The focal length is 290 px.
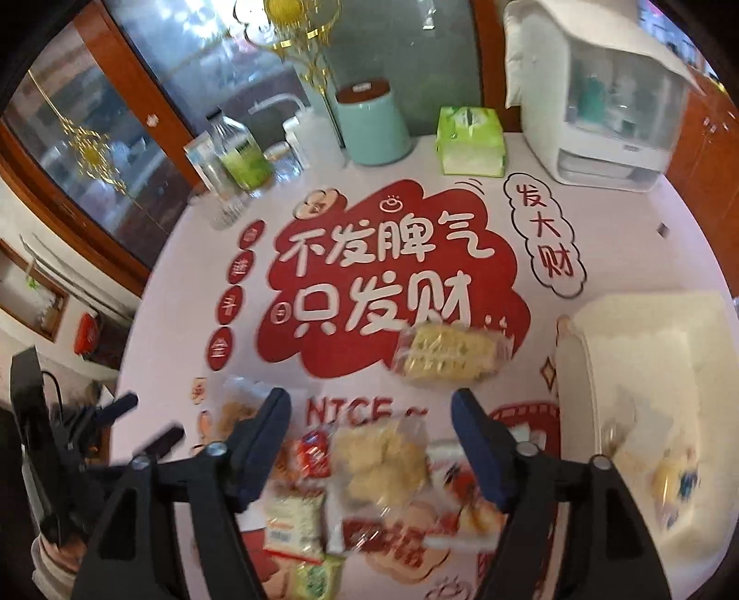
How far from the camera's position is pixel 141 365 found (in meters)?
0.385

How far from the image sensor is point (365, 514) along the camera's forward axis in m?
0.192

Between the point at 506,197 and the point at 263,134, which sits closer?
the point at 506,197

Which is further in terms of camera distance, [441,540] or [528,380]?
[528,380]

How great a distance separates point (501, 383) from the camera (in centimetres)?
24.4

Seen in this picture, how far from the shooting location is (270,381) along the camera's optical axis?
306mm

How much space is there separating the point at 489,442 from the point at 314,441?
195 mm

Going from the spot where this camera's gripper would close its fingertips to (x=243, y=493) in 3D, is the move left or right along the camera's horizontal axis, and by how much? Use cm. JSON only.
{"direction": "left", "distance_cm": 3.8}

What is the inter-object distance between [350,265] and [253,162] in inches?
11.60

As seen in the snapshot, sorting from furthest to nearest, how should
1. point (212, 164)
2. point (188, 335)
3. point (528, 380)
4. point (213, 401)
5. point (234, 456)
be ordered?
point (212, 164)
point (188, 335)
point (213, 401)
point (528, 380)
point (234, 456)

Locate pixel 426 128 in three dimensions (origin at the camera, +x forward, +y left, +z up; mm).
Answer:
(458, -109, 374)

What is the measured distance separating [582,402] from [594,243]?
235 millimetres

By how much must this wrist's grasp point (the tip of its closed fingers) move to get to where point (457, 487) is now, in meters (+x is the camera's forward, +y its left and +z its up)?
(0.049, -0.064, -0.092)

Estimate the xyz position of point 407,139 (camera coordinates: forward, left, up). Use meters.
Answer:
(0.402, -0.062, 0.298)

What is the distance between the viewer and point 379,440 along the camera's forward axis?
0.697 feet

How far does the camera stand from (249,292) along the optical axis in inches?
14.69

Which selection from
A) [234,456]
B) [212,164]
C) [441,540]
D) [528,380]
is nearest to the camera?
[234,456]

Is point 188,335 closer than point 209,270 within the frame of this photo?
Yes

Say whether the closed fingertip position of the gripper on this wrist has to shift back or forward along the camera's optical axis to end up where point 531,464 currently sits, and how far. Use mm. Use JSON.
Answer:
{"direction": "back", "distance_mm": 63}

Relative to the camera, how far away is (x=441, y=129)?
1.156ft

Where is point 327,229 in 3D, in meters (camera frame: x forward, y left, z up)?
(0.386, 0.062, 0.127)

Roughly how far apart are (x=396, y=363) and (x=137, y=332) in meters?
0.524

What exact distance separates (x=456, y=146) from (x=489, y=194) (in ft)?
0.274

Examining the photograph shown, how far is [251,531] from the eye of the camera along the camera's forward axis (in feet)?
0.761

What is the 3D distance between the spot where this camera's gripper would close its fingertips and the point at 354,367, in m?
0.162

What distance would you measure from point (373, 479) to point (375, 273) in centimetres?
22.5

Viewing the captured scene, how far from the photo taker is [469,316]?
0.921 feet
